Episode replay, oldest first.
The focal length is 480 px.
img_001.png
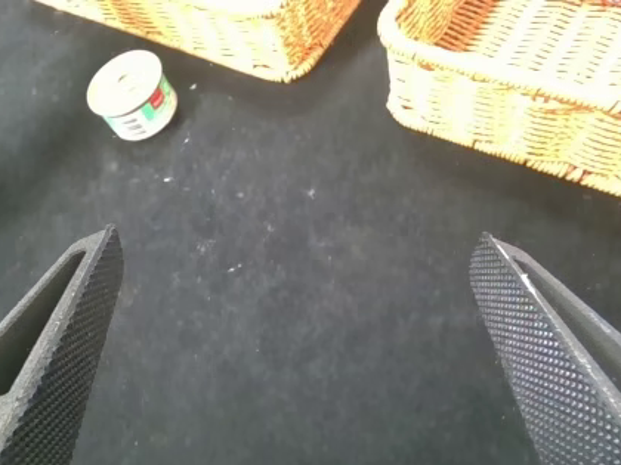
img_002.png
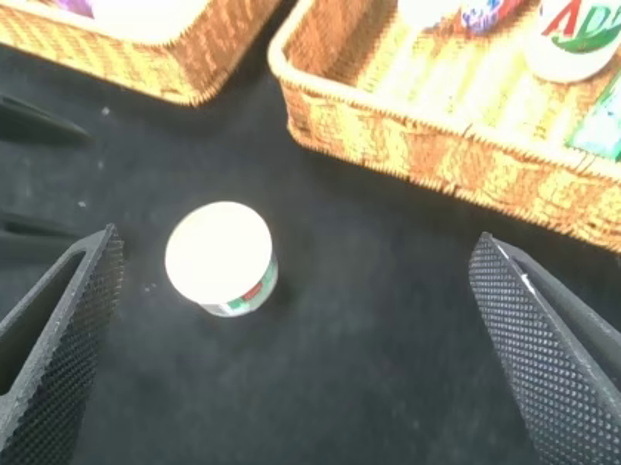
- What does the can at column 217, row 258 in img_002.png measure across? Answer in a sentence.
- Measured across, the can at column 217, row 258 in img_002.png comes to 69mm.
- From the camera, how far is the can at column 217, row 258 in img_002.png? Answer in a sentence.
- Relative to the camera, the can at column 217, row 258 in img_002.png sits at a depth of 293mm.
